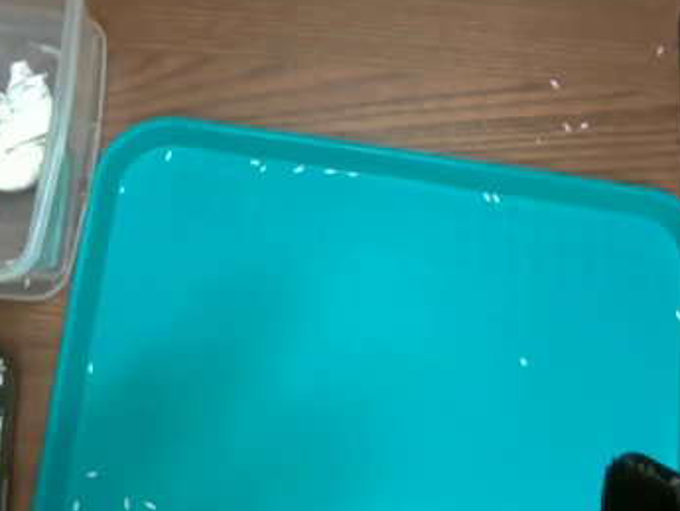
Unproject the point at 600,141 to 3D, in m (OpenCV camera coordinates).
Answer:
(0.183, -0.081, 0.464)

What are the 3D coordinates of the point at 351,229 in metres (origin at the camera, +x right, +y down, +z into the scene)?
(0.007, -0.017, 0.423)

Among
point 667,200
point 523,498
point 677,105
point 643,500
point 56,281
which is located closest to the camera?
point 643,500

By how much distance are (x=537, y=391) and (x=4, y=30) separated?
0.423 m

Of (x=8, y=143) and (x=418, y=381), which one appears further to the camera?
(x=418, y=381)

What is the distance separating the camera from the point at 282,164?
1.387ft

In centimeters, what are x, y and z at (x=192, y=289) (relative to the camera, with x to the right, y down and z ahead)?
(-9.4, 2.1, 40.1)

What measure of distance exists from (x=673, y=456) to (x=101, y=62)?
1.497 ft

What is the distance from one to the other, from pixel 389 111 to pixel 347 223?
8.6cm

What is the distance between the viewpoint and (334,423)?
0.402 m

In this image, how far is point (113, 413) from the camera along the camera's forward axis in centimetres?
38.2

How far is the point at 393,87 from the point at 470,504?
27.8cm

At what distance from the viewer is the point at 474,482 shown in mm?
409

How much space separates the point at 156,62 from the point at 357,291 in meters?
0.205

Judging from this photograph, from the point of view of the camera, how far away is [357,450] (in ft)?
1.317

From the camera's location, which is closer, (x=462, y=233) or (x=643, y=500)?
(x=643, y=500)

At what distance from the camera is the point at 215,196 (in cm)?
41.2

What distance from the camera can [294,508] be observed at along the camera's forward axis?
1.281 feet

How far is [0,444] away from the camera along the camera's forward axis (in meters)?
0.363

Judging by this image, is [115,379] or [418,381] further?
[418,381]

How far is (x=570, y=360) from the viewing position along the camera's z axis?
17.00 inches

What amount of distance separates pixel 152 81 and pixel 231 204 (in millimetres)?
100

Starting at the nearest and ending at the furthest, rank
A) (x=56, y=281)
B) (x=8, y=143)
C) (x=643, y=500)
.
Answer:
1. (x=643, y=500)
2. (x=8, y=143)
3. (x=56, y=281)
